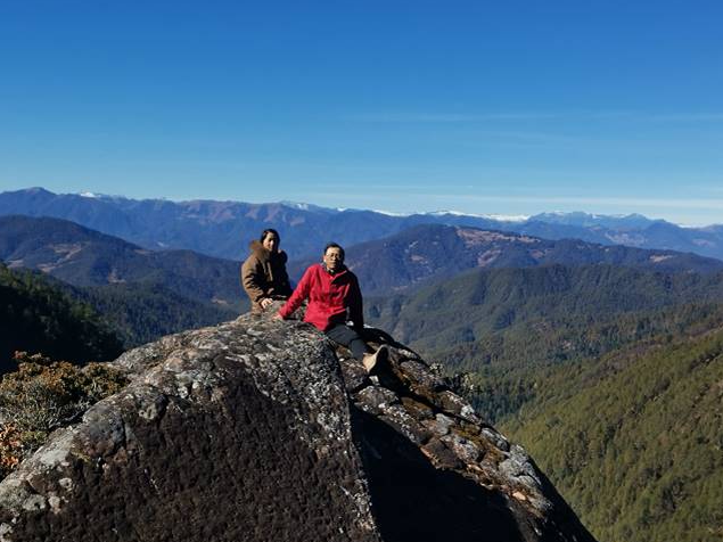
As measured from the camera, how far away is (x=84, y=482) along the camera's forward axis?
6.73 meters

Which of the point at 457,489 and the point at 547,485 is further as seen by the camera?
the point at 547,485

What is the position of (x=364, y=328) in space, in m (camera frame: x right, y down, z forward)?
(0.10, 1.54, 16.37)

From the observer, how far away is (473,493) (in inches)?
454

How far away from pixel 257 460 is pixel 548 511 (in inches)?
284

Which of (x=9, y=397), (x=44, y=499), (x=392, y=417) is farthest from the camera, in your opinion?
(x=392, y=417)

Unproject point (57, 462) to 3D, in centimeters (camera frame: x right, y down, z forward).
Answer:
(-326, 207, 679)

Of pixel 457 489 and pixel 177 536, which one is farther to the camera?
pixel 457 489

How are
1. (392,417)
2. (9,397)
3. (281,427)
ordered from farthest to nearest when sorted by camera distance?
1. (392,417)
2. (9,397)
3. (281,427)

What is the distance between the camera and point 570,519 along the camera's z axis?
13.0 metres

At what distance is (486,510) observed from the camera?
11177 millimetres

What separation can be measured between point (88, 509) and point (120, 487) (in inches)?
14.2

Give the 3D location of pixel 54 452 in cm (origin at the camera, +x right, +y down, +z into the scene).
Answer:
(-336, 199, 690)

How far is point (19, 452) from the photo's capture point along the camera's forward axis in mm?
9430

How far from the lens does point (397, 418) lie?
42.9ft

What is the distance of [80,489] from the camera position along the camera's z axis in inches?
263

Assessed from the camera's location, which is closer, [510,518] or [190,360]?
[190,360]

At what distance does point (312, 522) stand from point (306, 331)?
349cm

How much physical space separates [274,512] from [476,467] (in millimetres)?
6307

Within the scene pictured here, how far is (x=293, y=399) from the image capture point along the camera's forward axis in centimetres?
855

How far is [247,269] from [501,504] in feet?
33.5

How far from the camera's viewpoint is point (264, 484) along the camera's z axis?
7.57 metres

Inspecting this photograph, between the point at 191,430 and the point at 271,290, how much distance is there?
458 inches
